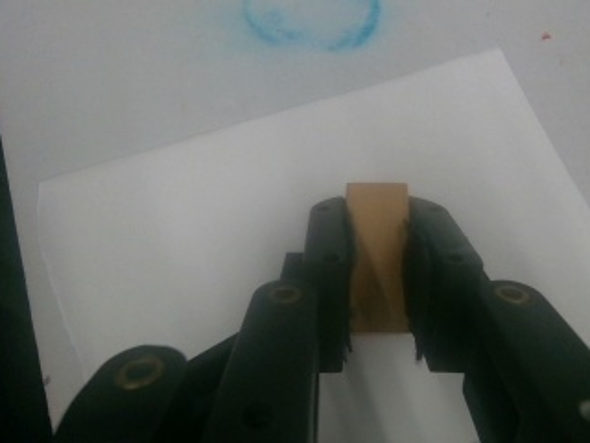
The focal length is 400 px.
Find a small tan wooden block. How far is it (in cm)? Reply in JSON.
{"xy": [377, 200], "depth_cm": 9.6}
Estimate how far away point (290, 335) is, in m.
0.063
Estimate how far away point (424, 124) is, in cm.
12.9
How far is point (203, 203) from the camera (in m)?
0.116
